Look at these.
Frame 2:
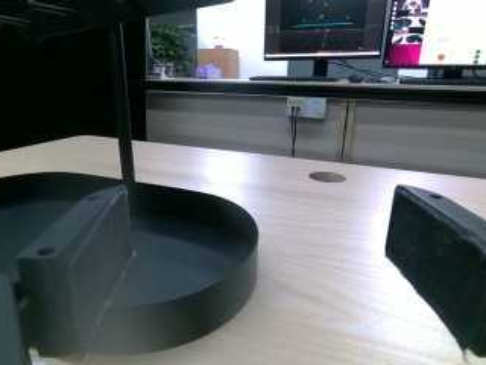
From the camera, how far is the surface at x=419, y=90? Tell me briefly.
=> The depth at the surface at x=419, y=90 is 1.20 m.
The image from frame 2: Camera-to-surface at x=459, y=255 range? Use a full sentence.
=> The picture puts the surface at x=459, y=255 at a depth of 0.07 m.
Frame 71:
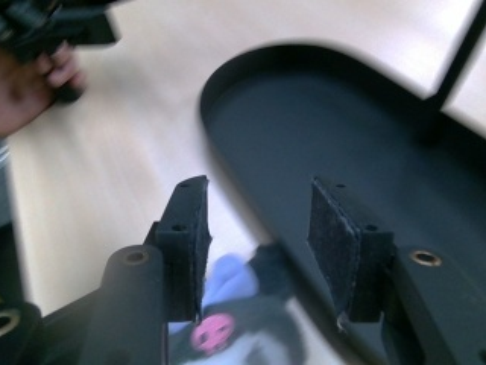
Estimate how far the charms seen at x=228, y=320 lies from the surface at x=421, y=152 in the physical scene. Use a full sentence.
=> A straight line from the surface at x=421, y=152 to the charms seen at x=228, y=320 would be 0.18 m long.
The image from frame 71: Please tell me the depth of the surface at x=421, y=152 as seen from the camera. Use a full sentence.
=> The z-distance from the camera to the surface at x=421, y=152 is 0.25 m.
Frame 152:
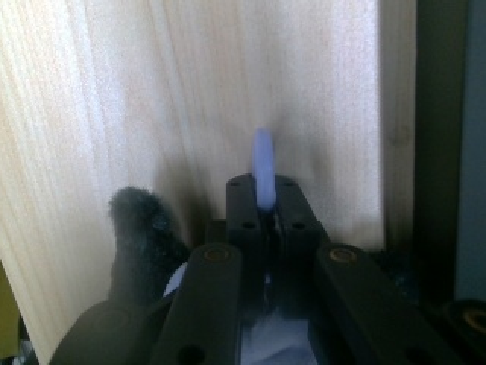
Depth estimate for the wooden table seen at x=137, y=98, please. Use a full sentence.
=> The wooden table seen at x=137, y=98 appears at a camera distance of 0.10 m.
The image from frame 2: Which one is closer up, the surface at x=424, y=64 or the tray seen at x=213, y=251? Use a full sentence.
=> Of the surface at x=424, y=64 and the tray seen at x=213, y=251, nearest the camera position is the tray seen at x=213, y=251.
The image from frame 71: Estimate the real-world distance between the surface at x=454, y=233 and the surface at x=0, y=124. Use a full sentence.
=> Going straight from the surface at x=454, y=233 to the surface at x=0, y=124 covers 0.37 m.
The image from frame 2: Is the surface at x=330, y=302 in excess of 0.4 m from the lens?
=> no
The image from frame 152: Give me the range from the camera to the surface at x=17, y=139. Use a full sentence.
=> The distance between the camera and the surface at x=17, y=139 comes out to 0.11 m.
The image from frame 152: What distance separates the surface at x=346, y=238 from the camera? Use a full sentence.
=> The surface at x=346, y=238 lies at roughly 0.11 m from the camera.
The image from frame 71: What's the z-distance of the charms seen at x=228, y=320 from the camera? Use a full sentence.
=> The charms seen at x=228, y=320 are at a depth of 0.19 m.
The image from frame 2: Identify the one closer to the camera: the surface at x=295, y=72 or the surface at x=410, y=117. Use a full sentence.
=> In the depth comparison of the surface at x=295, y=72 and the surface at x=410, y=117, the closer one is the surface at x=410, y=117.
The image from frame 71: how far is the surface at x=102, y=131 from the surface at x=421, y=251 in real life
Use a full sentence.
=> The distance separating the surface at x=421, y=251 and the surface at x=102, y=131 is roughly 0.29 m.
